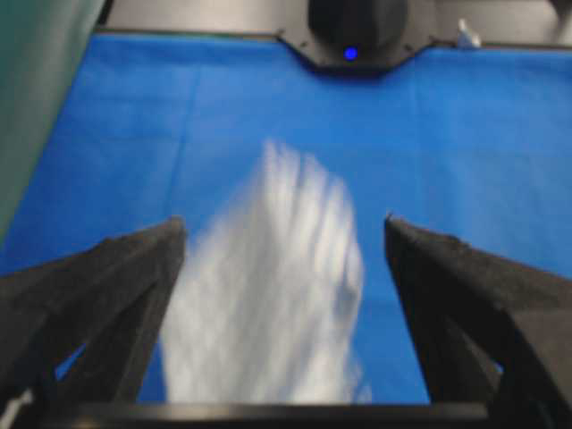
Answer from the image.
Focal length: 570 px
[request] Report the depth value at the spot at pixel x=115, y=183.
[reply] The estimated depth of the spot at pixel x=115, y=183 from the camera is 24.9in.
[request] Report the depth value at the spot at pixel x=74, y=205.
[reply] The estimated depth of the spot at pixel x=74, y=205 from the camera is 24.1in.
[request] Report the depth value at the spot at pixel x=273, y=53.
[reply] The estimated depth of the spot at pixel x=273, y=53 from the camera is 29.4in.
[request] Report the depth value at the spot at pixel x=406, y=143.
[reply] The estimated depth of the spot at pixel x=406, y=143 from the camera is 25.8in.
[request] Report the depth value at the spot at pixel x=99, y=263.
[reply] The estimated depth of the spot at pixel x=99, y=263 from the camera is 4.7in.
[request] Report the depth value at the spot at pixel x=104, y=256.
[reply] The estimated depth of the spot at pixel x=104, y=256 from the camera is 4.9in.
